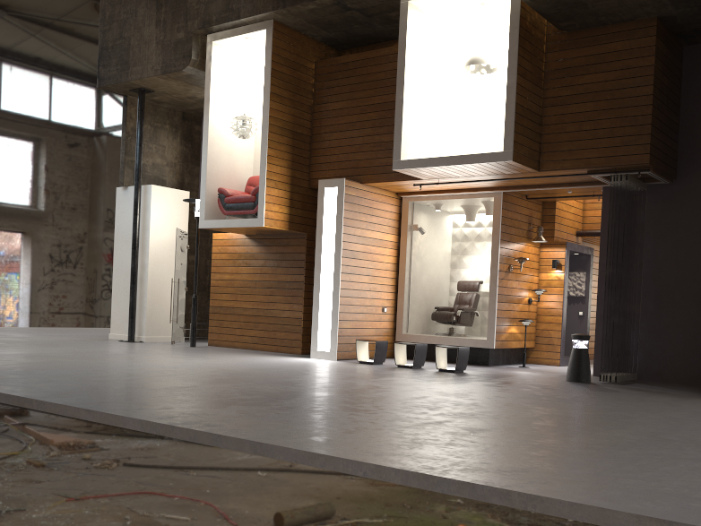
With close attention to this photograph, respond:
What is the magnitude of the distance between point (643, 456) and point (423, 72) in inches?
342

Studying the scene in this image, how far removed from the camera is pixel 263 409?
686 cm

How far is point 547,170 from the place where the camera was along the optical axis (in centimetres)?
1190

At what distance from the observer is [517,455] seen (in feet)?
17.0

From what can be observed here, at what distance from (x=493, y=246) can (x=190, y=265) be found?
294 inches

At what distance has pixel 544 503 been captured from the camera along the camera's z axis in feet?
13.2

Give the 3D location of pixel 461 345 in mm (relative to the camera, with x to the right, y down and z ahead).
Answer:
(1947, 1453, 13914)

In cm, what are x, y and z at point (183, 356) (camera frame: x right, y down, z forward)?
(-270, 151, 1273)

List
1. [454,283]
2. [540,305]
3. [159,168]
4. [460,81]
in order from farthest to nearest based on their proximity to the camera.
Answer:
[159,168]
[454,283]
[540,305]
[460,81]

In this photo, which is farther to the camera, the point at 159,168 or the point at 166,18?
the point at 159,168

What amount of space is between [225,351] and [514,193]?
5.90 m

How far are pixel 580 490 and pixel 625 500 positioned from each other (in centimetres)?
26

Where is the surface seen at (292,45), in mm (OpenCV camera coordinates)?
(-1017, -3809, 14245)

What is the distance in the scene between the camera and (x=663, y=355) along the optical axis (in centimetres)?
1202

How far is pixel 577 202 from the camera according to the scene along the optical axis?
15.8 m

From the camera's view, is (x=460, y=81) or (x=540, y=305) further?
(x=540, y=305)

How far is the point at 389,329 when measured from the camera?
14634mm

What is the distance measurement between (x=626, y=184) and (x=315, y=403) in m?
6.31

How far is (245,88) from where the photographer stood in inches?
604

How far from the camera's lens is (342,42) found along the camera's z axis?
14.9 m

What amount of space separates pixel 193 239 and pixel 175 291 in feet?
8.63

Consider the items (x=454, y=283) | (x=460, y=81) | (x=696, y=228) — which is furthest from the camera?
(x=454, y=283)

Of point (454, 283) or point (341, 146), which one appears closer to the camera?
point (341, 146)
